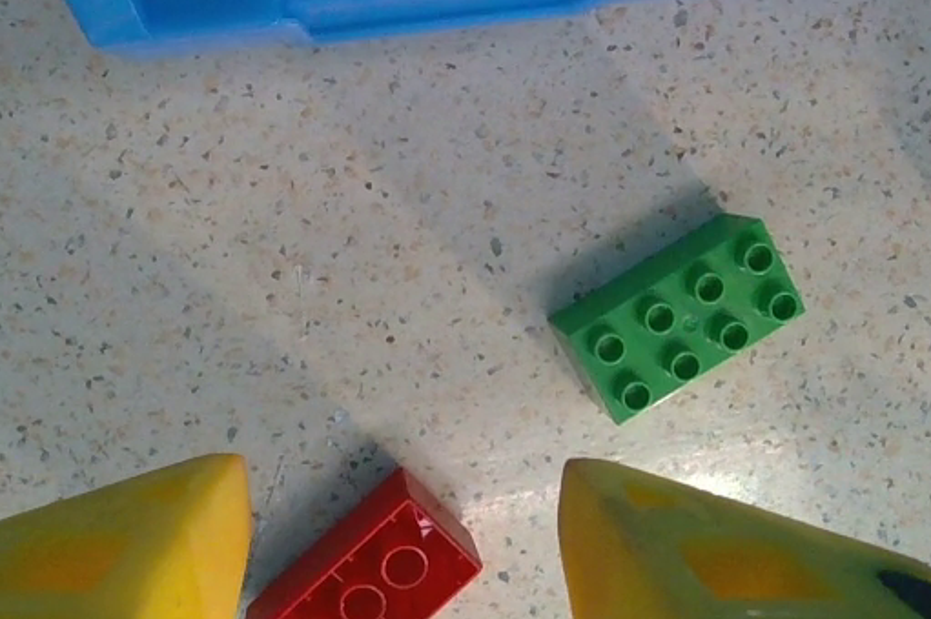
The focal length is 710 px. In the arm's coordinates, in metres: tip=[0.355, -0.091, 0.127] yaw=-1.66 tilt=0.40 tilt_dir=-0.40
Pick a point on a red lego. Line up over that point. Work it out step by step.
Red lego: at (399, 556)
Where the gripper would land: (355, 316)
Offset right in the image: about 0.011 m
Offset up in the image: about -0.064 m
Image right, in the arm's axes = (cos(yaw), sin(yaw)) = (cos(-1.66), sin(-1.66)) = (-0.089, -0.996)
Image up, in the arm's axes = (-sin(yaw), cos(yaw)) = (0.996, -0.089)
Move = offset right * image right + offset up * image up = 0.011 * (-0.089, -0.996) + (-0.064) * (0.996, -0.089) = (-0.065, -0.005) m
Target = tip + move = (0.355, -0.091) + (-0.065, -0.005) = (0.290, -0.096) m
Length of the move = sqrt((-0.065)^2 + (-0.005)^2) = 0.065 m
Already lined up (within 0.02 m)? 0.065 >= 0.02, so no
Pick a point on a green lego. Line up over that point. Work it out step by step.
Green lego: at (715, 292)
Where the gripper would land: (355, 316)
Offset right in the image: about 0.099 m
Offset up in the image: about 0.009 m
Image right, in the arm's axes = (cos(yaw), sin(yaw)) = (cos(-1.66), sin(-1.66)) = (-0.089, -0.996)
Image up, in the arm's axes = (-sin(yaw), cos(yaw)) = (0.996, -0.089)
Move = offset right * image right + offset up * image up = 0.099 * (-0.089, -0.996) + 0.009 * (0.996, -0.089) = (0.000, -0.099) m
Target = tip + move = (0.355, -0.091) + (0.000, -0.099) = (0.355, -0.190) m
Length of the move = sqrt(0.000^2 + (-0.099)^2) = 0.099 m
Already lined up (within 0.02 m)? 0.099 >= 0.02, so no
